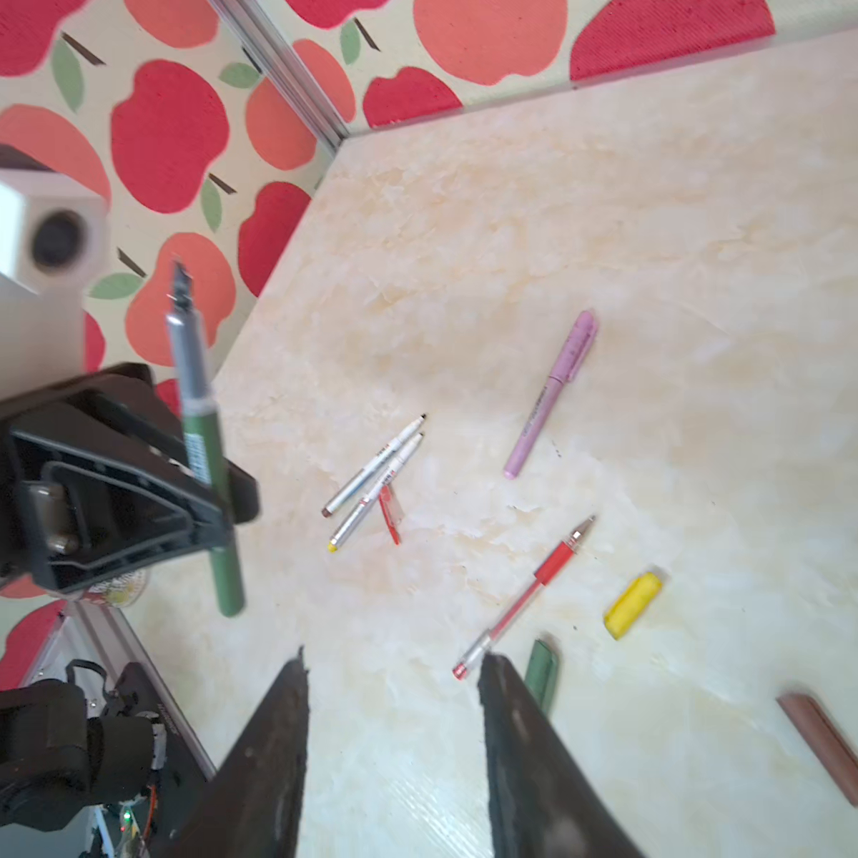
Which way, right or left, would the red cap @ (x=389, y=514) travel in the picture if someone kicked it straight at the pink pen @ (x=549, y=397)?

Right.

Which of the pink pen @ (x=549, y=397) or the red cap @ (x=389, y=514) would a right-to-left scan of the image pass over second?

The red cap.

